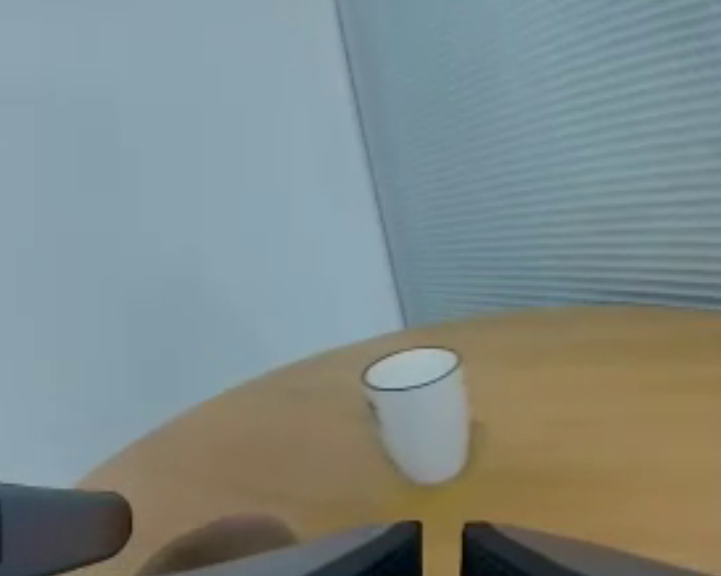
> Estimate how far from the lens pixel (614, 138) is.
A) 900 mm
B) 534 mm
B
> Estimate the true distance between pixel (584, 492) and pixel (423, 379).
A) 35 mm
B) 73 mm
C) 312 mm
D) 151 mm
D
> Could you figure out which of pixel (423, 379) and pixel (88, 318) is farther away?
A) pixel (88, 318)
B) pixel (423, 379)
A
